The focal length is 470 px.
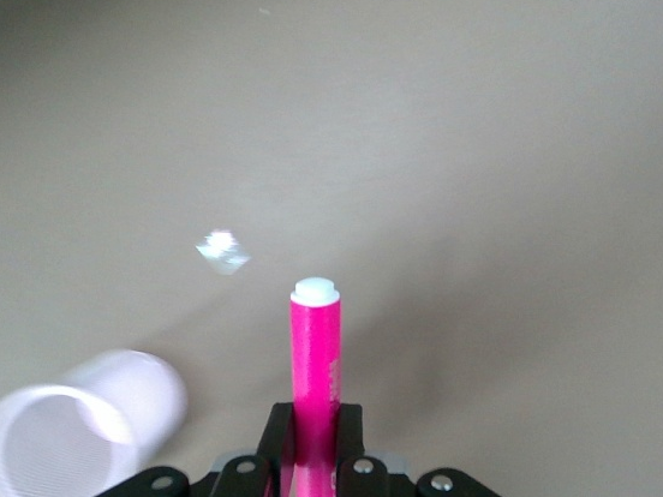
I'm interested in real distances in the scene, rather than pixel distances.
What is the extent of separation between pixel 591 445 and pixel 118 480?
0.36 metres

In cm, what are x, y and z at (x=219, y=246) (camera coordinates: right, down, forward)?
(-9.0, -0.1, 37.5)

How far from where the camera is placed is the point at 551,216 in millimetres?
364

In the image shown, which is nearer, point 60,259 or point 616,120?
point 616,120

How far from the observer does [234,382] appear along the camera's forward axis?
0.38 m

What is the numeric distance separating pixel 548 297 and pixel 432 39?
0.22 metres

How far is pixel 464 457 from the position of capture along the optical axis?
378mm

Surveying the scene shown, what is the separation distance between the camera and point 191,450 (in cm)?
38.6

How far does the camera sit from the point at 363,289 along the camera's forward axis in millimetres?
373

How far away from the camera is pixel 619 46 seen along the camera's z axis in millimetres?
353

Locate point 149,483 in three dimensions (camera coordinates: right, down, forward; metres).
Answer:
(-0.043, 0.055, 0.109)

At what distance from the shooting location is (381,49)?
1.183ft

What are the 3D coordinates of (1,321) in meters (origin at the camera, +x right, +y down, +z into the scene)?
(-0.270, 0.060, 0.386)

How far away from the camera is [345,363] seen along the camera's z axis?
0.38m

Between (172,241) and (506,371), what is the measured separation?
0.29m

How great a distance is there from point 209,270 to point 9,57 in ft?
0.75

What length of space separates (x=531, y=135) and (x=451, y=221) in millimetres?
92

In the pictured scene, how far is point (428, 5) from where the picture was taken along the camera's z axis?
1.171 ft
